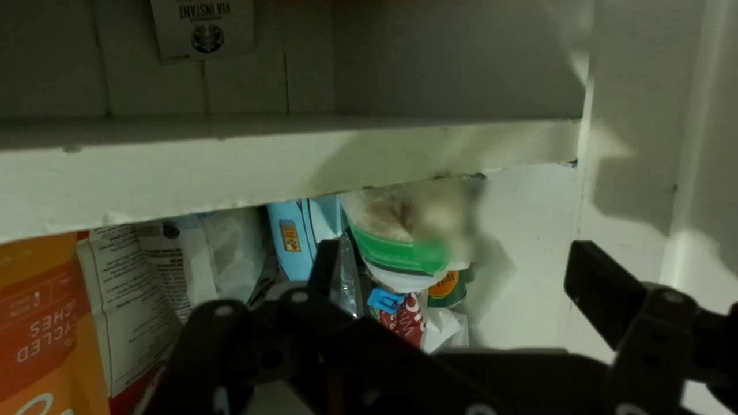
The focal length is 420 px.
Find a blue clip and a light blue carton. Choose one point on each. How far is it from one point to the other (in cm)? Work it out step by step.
Blue clip: at (386, 300), depth ≈ 21.9 cm
Light blue carton: at (294, 230), depth ≈ 23.8 cm
Offset across the image ≈ 6.2 cm
Depth offset = 23.8 − 21.9 = 1.9 cm
Distance = √(offset across the image² + depth offset²) = √(6.2² + 1.9²) = 6.5 cm
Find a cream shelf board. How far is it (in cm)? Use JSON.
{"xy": [277, 158], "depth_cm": 13.2}
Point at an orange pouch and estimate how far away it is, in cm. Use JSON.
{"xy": [46, 334], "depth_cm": 15.7}
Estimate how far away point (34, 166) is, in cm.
9.8
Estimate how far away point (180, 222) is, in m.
0.23
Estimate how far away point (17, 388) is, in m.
0.15
